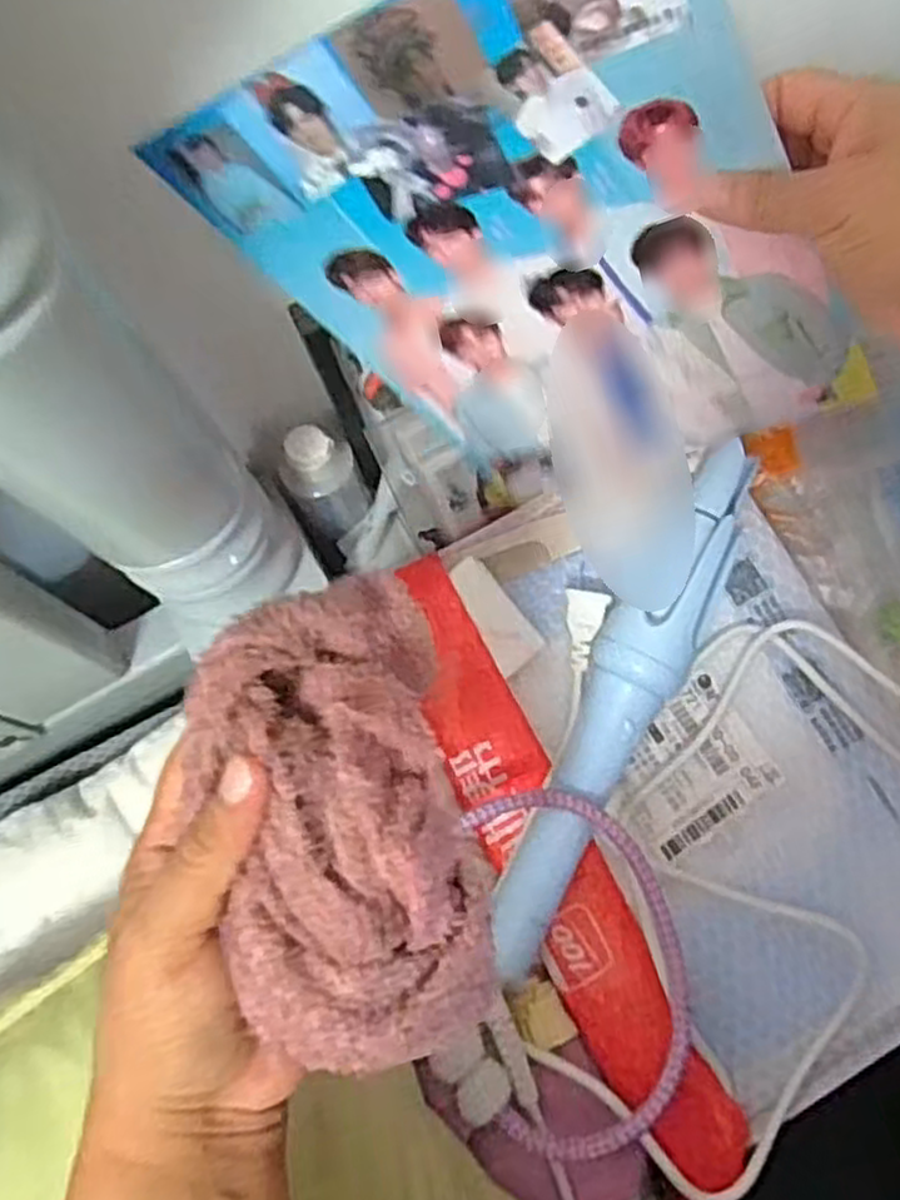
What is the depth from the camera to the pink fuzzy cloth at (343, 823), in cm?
29.5
